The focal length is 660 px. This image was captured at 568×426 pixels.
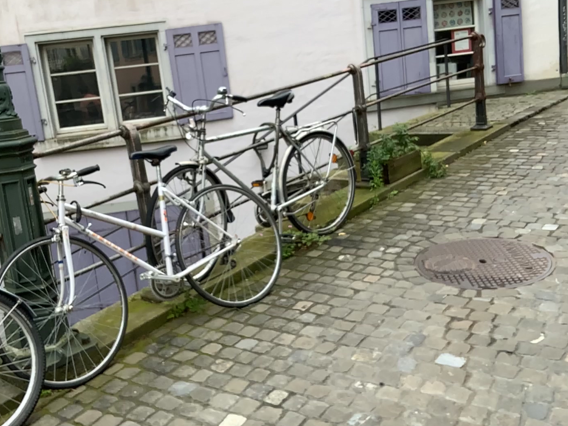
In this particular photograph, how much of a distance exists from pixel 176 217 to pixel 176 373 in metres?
0.83

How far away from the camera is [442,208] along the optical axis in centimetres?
455

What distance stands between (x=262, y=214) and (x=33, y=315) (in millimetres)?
1679

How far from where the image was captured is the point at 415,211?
15.0ft

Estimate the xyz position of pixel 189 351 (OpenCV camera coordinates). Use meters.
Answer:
(-0.44, 0.64, 3.06)

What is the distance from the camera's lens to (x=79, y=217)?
3.01 metres

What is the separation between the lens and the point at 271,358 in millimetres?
2917

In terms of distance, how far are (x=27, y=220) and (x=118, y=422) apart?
952 mm

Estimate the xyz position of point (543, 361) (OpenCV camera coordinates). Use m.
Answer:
(1.01, 0.58, 2.65)

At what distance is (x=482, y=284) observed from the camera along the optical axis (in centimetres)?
335

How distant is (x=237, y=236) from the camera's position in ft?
12.0

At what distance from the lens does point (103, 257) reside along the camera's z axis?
3097 millimetres

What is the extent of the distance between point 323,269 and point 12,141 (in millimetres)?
1853

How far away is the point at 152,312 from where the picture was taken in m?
3.44

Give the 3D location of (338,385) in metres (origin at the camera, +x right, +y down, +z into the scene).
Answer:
(0.22, 0.68, 2.65)

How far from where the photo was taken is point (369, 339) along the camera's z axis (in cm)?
297

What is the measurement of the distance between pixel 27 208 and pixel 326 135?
2.00m

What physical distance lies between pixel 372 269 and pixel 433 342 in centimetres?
89
